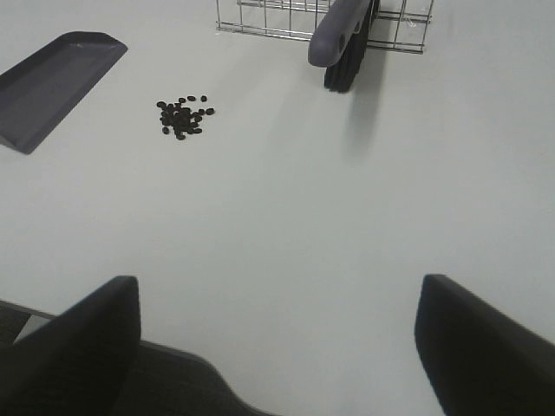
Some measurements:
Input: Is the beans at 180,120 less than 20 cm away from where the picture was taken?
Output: nope
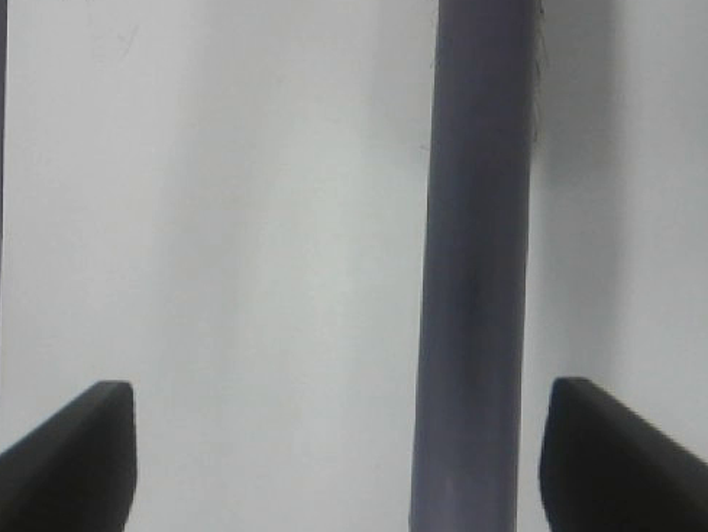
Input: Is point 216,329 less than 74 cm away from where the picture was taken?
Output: yep
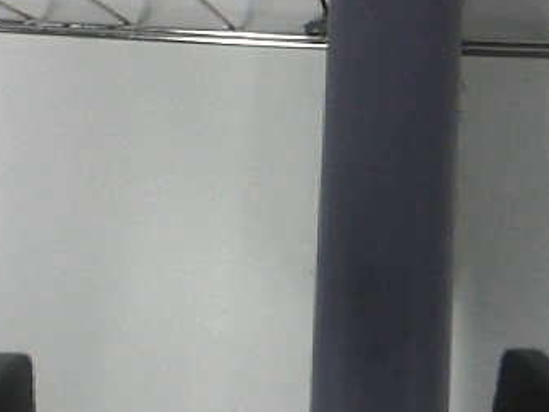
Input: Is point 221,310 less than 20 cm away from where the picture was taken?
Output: nope
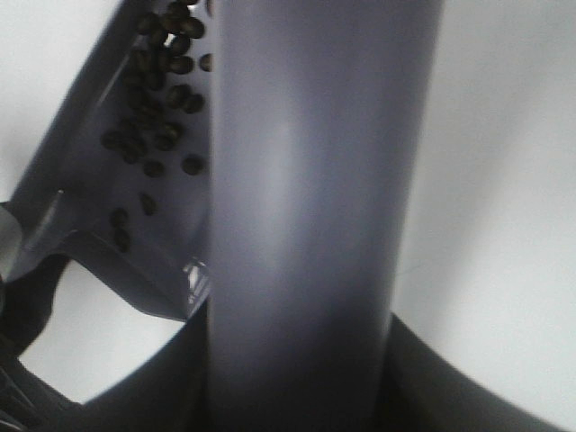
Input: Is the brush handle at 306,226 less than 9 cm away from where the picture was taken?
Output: yep
